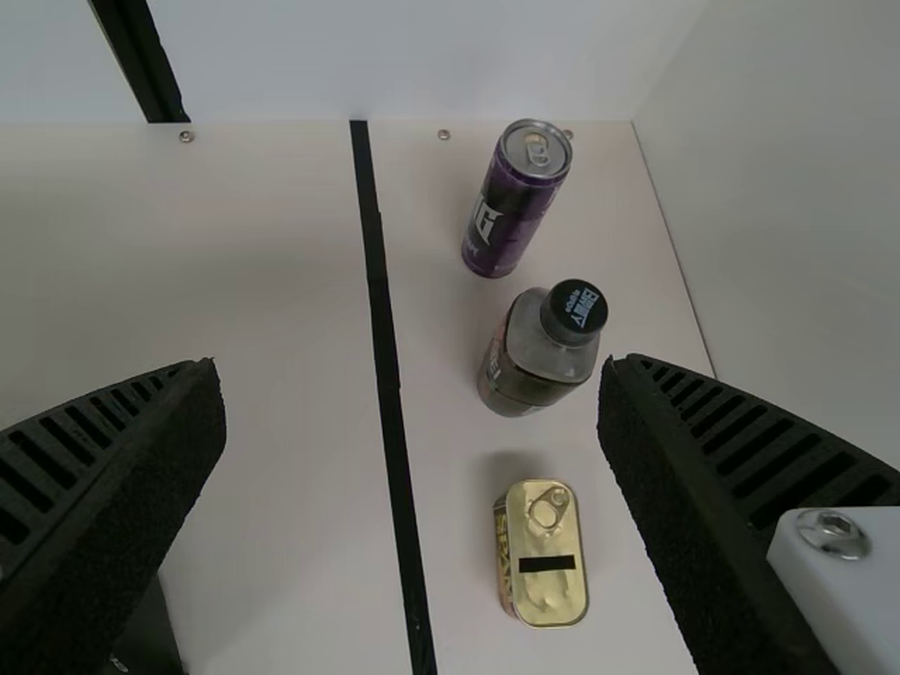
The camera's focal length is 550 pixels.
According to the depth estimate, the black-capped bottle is 367 mm from the camera.
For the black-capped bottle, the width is 68 mm.
